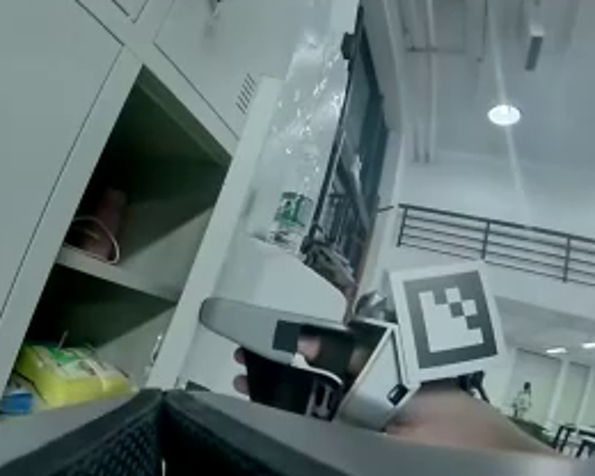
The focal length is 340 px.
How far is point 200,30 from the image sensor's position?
385 mm

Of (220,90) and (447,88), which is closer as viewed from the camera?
(220,90)

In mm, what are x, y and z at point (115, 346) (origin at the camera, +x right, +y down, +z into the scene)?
(-309, 202, 541)

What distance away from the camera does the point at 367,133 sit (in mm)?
4773

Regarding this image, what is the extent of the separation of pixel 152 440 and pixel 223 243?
18.5 cm

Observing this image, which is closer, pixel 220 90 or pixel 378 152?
pixel 220 90

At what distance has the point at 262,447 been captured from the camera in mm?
78

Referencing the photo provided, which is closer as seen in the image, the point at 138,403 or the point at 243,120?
the point at 138,403

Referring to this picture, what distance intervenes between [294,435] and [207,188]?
538 millimetres

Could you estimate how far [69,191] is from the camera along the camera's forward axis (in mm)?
259

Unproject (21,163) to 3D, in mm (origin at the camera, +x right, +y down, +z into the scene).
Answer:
(-213, -60, 209)

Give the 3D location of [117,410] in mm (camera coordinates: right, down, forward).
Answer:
(-46, 50, 82)

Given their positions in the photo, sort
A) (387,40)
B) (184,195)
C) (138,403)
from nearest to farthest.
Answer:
1. (138,403)
2. (184,195)
3. (387,40)

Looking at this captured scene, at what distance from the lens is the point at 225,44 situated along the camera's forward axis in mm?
438

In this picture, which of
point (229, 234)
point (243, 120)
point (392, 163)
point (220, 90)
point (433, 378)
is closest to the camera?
point (433, 378)

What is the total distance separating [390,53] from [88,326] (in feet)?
15.837

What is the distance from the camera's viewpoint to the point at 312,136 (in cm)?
85.2

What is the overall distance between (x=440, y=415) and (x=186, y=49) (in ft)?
1.399

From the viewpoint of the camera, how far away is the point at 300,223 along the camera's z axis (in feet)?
2.210

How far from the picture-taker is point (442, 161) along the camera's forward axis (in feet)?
19.500

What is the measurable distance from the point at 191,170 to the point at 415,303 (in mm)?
492

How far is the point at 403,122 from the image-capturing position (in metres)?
5.608

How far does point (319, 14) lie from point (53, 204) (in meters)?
0.790
